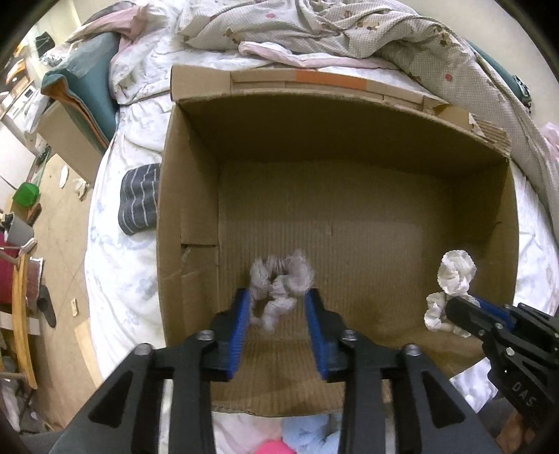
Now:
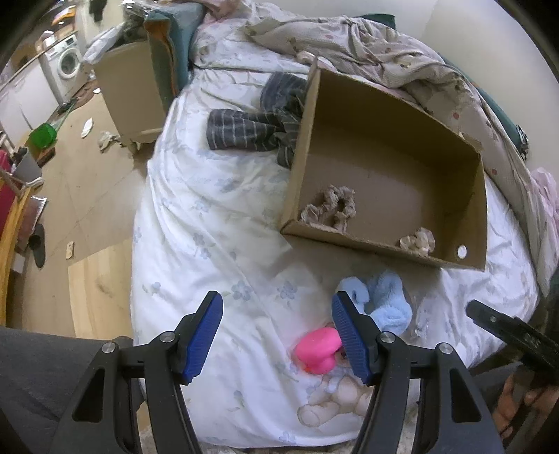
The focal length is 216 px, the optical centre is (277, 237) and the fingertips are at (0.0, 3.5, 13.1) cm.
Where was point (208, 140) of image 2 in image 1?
[121, 226]
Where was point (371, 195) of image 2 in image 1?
[339, 257]
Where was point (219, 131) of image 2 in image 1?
[128, 211]
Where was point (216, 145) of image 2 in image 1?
[130, 230]
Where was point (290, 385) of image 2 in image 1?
out of view
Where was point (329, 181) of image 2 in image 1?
[264, 252]
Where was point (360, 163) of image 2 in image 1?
[315, 211]
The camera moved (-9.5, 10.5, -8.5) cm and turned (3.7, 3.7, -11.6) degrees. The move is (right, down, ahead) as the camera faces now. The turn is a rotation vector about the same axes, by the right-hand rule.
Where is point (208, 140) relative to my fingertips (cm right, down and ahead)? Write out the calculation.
Match in image 1: (121, 226)
Lens distortion: too large to triangulate
Estimated depth ≈ 28.6 cm
Right of the camera ≈ -10.3 cm
Down from the camera ≈ -14.4 cm
From the fingertips = (right, down, depth) - fingertips = (-10.3, -14.4, 28.6) - (0.0, 3.5, 13.1) = (-10.3, -17.9, 15.5) cm
If I closed now, would that point be between the fingertips? no
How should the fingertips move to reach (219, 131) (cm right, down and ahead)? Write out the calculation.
Match in image 1: (128, 211)
Lens distortion: too large to triangulate
Estimated depth ≈ 28.9 cm
Right of the camera ≈ -8.7 cm
Down from the camera ≈ -16.0 cm
From the fingertips = (right, down, depth) - fingertips = (-8.7, -16.0, 28.9) - (0.0, 3.5, 13.1) = (-8.7, -19.5, 15.8) cm
If I closed now, would that point be between the fingertips? no
